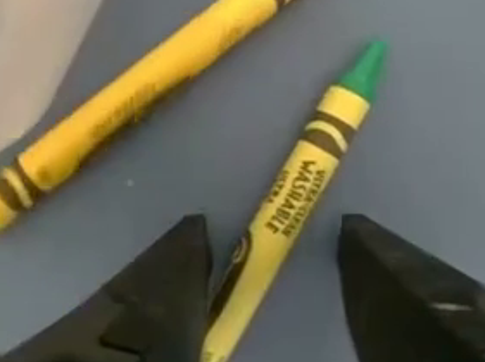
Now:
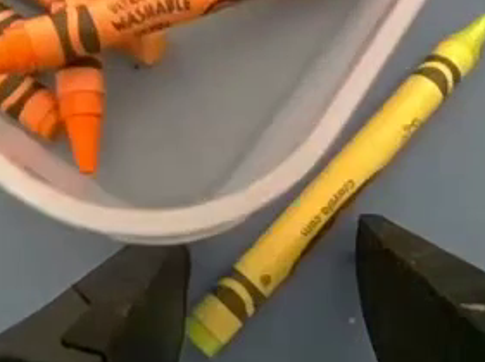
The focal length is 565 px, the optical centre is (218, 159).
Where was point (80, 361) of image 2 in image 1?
on the gripper
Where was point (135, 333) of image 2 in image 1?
on the gripper
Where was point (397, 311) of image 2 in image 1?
on the gripper
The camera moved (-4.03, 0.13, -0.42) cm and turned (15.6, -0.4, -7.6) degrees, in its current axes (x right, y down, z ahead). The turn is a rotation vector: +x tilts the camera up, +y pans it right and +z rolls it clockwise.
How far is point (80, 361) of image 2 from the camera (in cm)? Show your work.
In image 1: it moves with the camera, so can't triangulate
Depth ≈ 5.8 cm
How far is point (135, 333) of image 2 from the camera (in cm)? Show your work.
In image 1: it moves with the camera, so can't triangulate
Depth ≈ 7.1 cm
